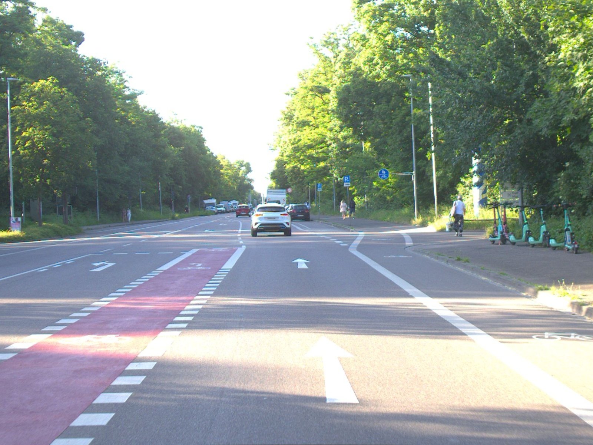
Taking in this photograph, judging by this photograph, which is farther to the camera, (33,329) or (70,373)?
(33,329)

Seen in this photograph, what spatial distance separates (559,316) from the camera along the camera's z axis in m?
17.1

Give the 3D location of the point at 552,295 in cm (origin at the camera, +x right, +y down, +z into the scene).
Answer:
(407, 115, 2019)

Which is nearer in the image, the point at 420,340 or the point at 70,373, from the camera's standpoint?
the point at 70,373

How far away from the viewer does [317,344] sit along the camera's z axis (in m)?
13.7

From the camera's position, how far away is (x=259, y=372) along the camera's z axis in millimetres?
11437

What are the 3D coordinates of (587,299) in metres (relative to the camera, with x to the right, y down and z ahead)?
(4.24, 1.11, 18.49)

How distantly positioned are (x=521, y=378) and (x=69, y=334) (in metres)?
5.99

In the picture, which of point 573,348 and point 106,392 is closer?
point 106,392

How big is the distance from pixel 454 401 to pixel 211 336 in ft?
16.5

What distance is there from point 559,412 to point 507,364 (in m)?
2.78

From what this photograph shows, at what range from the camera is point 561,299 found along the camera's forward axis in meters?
19.5

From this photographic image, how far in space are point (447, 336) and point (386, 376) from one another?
3577mm

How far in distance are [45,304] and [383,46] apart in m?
58.6

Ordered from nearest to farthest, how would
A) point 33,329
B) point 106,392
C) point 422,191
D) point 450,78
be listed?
point 106,392 → point 33,329 → point 450,78 → point 422,191

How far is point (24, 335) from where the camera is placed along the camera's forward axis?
15.0m

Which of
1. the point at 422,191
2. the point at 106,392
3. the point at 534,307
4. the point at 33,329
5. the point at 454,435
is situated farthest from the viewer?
the point at 422,191

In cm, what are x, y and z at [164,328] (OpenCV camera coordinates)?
(-161, 129, 1548)

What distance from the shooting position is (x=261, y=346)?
44.1ft

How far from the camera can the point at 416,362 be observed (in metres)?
12.3

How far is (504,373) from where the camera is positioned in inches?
455

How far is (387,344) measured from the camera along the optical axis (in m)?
13.8

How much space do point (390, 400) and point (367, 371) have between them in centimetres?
161
